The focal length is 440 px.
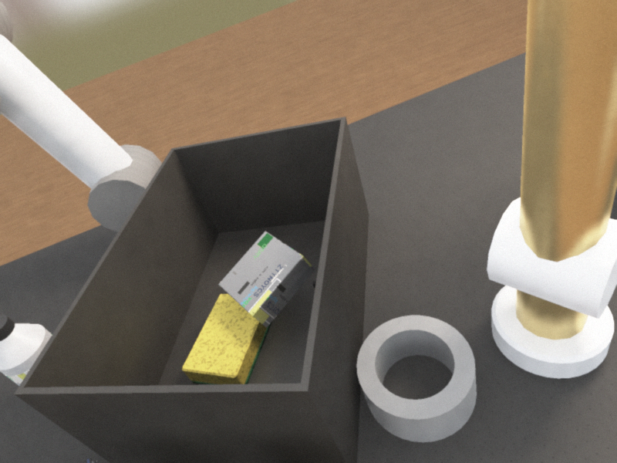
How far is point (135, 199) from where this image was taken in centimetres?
67.5

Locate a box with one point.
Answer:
(267, 278)

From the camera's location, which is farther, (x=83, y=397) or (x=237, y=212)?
(x=237, y=212)

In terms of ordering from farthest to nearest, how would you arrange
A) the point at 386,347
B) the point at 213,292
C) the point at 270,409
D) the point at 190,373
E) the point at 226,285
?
the point at 213,292 > the point at 226,285 > the point at 190,373 > the point at 386,347 > the point at 270,409

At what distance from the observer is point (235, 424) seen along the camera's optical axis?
0.359 metres

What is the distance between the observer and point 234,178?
2.184 feet

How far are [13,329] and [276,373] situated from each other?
307 mm

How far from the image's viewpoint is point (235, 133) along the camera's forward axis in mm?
2632

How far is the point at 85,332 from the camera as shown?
45.0 centimetres

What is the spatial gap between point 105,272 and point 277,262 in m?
0.191

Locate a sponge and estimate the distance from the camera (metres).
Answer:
(226,346), 0.527 metres

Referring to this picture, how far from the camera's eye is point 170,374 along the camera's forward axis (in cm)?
55.9

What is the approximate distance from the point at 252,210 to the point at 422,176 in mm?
279

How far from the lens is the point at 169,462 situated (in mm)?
445

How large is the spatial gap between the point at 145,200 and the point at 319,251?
0.249 meters

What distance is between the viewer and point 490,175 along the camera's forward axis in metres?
0.677

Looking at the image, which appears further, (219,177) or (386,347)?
(219,177)

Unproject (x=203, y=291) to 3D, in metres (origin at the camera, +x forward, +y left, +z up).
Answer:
(0.655, 0.155, -0.088)

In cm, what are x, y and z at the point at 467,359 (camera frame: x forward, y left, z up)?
(42.1, -15.1, -12.1)
